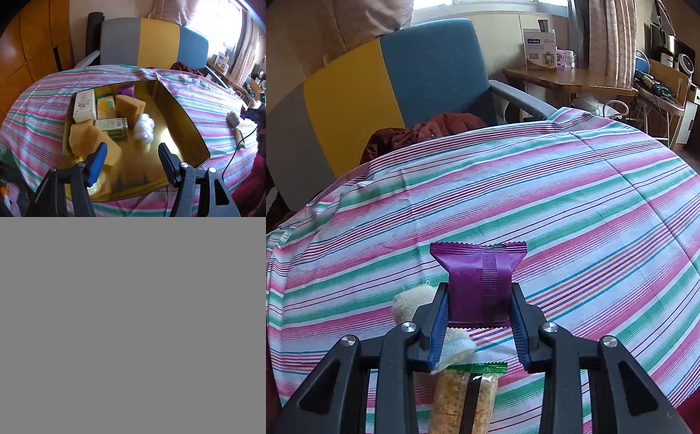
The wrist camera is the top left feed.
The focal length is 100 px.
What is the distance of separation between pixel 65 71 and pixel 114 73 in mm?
312

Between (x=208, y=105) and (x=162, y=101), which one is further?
(x=208, y=105)

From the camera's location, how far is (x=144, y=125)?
8.20 inches

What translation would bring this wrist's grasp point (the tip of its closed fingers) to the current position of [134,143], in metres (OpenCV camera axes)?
(0.005, 0.026, 0.098)

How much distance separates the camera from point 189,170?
6.4cm

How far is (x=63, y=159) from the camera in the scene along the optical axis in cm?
14.0

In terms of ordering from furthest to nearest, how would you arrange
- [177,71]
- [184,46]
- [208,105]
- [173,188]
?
[184,46] → [177,71] → [208,105] → [173,188]

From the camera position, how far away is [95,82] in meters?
0.39

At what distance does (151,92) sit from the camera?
34.1 cm

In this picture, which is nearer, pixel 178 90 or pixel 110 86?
pixel 110 86

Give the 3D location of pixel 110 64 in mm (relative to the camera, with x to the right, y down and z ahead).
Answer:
(-208, -516, 901)

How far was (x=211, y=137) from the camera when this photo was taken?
0.783 ft

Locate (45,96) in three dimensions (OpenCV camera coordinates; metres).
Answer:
(-0.396, -0.093, 0.336)

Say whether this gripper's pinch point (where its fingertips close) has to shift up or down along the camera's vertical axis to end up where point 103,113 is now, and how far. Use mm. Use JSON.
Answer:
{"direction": "up", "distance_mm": 43}

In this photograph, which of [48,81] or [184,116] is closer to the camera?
[184,116]

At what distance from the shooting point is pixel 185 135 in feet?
0.76

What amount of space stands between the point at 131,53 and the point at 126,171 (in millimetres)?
947

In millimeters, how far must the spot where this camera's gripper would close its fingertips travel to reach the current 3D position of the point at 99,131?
52

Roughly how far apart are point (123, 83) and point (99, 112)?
11.3 cm

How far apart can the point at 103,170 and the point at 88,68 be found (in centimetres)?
47.0

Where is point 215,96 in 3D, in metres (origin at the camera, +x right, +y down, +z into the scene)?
(0.444, -0.106, 0.406)

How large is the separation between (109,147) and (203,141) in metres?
0.19

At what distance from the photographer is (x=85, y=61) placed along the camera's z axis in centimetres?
62.6

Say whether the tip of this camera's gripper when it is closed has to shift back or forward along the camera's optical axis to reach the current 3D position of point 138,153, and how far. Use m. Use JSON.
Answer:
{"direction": "forward", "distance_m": 0.083}

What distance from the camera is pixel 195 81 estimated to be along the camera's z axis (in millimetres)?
421

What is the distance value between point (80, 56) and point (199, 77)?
1.38m

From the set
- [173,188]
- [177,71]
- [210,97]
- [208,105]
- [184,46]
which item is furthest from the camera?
[184,46]
